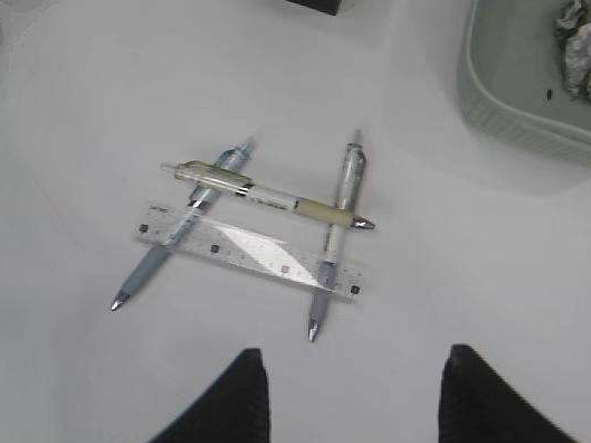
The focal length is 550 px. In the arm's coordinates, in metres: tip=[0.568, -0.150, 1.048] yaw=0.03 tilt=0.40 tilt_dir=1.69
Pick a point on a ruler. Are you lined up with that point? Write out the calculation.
Ruler: pixel (221, 243)
Spot straight below the gripper: (357, 272)
Gap right in the image ≈ -0.094 m
Gap up in the image ≈ 0.020 m
Image right, in the arm's axes = (cos(yaw), sin(yaw)) = (cos(0.03), sin(0.03)) = (1.000, 0.030)
Image up, in the arm's axes = (-sin(yaw), cos(yaw)) = (-0.030, 1.000)
Move = gap right × image right + gap up × image up = -0.094 × (1.000, 0.030) + 0.020 × (-0.030, 1.000) = (-0.095, 0.017) m
Goal = tip + move = (0.568, -0.150) + (-0.095, 0.017) = (0.473, -0.133) m
Distance to move = √((-0.095)² + 0.017²) = 0.097 m
Lined up (within 0.02 m)? 0.097 ≥ 0.02, so no
